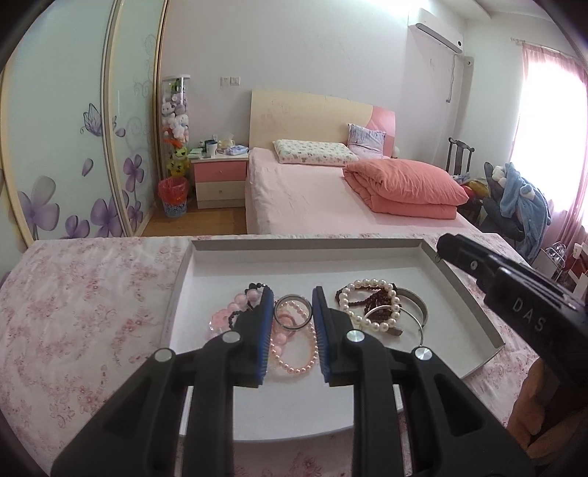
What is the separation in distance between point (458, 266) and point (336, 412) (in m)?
0.140

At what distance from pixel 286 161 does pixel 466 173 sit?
79.12 inches

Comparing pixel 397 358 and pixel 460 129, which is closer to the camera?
pixel 397 358

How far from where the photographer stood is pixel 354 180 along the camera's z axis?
138.4 cm

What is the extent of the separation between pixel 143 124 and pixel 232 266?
1.834 m

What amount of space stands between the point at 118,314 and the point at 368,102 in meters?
2.463

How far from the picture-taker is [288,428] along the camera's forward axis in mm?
123

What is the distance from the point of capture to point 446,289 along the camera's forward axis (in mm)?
247

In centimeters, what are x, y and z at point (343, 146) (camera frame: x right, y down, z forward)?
(44.7, -82.8, 187.1)

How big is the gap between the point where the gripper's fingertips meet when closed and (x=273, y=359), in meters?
0.078

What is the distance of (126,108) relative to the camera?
3.344ft

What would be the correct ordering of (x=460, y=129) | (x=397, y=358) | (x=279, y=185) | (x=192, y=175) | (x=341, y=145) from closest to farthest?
(x=397, y=358) < (x=279, y=185) < (x=192, y=175) < (x=341, y=145) < (x=460, y=129)

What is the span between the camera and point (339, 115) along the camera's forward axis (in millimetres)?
1883

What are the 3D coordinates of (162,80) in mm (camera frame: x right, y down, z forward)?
(-1132, -1380, 1339)

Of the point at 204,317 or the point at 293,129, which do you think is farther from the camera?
the point at 293,129

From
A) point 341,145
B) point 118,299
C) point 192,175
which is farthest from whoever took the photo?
point 341,145

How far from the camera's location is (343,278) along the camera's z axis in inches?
10.44

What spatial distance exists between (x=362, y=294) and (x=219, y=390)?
0.725 ft

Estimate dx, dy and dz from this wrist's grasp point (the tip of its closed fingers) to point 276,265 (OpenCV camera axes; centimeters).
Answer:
(-1.9, -0.3, 13.7)

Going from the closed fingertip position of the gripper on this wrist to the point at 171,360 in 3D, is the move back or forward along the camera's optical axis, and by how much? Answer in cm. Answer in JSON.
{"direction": "back", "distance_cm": 7.2}

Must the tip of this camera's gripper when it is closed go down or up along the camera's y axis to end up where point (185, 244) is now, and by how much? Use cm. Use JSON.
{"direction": "up", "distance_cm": 2.8}

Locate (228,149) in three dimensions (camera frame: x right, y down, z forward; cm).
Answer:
(-54.2, -76.1, 174.5)

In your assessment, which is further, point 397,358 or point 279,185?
point 279,185

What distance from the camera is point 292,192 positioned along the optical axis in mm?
1221

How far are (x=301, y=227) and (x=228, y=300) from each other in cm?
74.7

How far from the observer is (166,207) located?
1642 millimetres

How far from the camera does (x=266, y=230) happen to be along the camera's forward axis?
916mm
